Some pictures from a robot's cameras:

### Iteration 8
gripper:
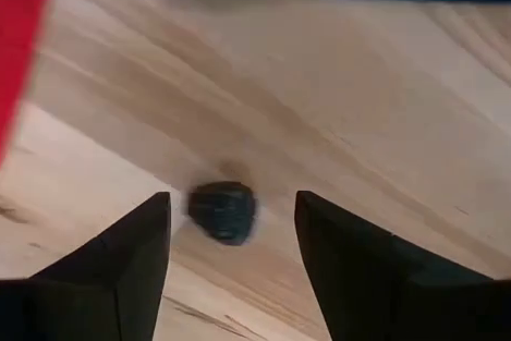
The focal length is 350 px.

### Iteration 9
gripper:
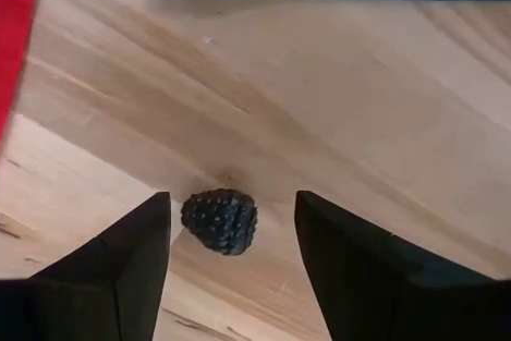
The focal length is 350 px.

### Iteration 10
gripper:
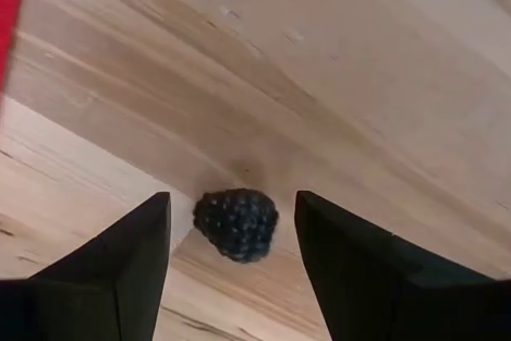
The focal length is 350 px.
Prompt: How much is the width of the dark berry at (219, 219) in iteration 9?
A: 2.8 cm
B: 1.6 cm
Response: A

